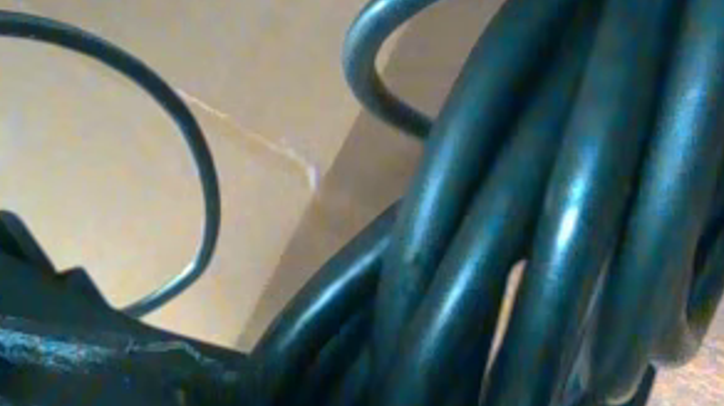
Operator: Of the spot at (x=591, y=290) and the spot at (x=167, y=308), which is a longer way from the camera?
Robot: spot at (x=167, y=308)
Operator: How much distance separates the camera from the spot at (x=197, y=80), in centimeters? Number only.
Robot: 90.8
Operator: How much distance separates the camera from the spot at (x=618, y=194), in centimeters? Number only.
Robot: 7.2
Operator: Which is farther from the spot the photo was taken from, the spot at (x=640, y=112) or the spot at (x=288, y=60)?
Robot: spot at (x=288, y=60)
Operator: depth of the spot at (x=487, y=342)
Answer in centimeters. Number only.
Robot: 7.9
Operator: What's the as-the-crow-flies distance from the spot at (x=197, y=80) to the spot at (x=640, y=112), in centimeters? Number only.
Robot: 87.3
